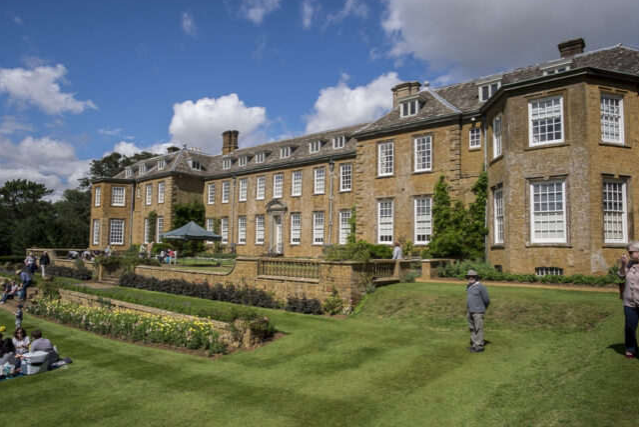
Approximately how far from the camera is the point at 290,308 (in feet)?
48.3

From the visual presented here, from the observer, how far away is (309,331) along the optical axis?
1152 centimetres

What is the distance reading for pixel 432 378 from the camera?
751 centimetres

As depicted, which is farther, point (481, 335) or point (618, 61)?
point (618, 61)

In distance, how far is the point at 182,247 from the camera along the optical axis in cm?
3835

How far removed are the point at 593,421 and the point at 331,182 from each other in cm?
2742

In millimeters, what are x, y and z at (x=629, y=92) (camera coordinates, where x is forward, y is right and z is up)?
(17688, 12531, 4874)

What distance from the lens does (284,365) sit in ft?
28.8

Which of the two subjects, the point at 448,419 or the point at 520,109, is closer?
the point at 448,419

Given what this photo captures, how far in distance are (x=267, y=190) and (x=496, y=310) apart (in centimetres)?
2731

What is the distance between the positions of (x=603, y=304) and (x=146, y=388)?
1079 cm

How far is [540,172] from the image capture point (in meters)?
17.6

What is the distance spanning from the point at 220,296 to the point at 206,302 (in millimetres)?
747

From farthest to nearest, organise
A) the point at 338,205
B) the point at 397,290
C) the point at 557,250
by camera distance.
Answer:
the point at 338,205 > the point at 557,250 > the point at 397,290

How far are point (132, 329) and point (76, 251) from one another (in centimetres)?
2981

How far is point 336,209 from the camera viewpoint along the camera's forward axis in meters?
31.5

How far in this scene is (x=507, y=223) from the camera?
1825 centimetres

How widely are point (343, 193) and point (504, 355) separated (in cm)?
2319

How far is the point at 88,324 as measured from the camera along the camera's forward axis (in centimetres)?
1306

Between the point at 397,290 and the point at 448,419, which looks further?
the point at 397,290

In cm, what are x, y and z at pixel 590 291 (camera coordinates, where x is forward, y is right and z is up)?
(1291, 813, -234)

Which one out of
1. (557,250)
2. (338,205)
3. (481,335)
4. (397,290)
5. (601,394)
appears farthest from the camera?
(338,205)

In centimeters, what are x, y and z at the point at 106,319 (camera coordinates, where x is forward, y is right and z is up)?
(1258, -641, -318)
